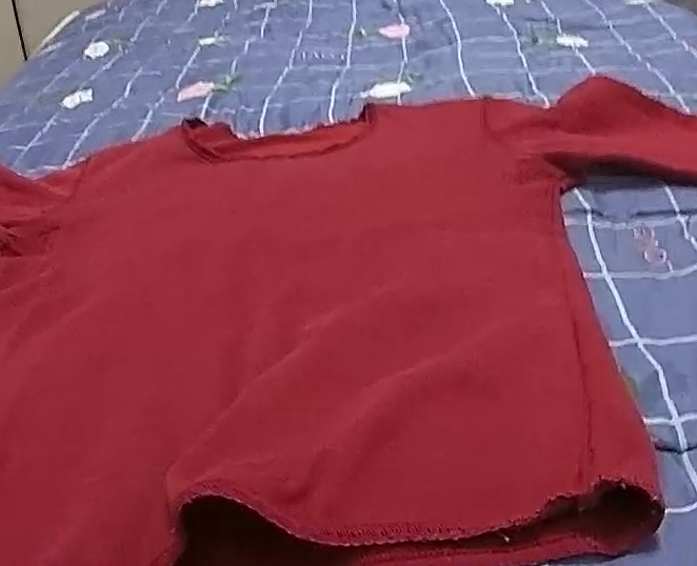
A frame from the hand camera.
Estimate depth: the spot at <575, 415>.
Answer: approx. 12.7 inches
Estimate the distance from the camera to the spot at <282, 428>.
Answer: approx. 13.0 inches
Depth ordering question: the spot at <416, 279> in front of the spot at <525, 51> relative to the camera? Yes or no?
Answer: yes
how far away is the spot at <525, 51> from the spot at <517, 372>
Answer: approx. 23.3 inches
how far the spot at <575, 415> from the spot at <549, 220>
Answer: approx. 8.0 inches
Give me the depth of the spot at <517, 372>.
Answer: approx. 13.8 inches
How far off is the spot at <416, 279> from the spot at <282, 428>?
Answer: approx. 5.5 inches
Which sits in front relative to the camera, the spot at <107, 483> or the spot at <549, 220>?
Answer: the spot at <107, 483>
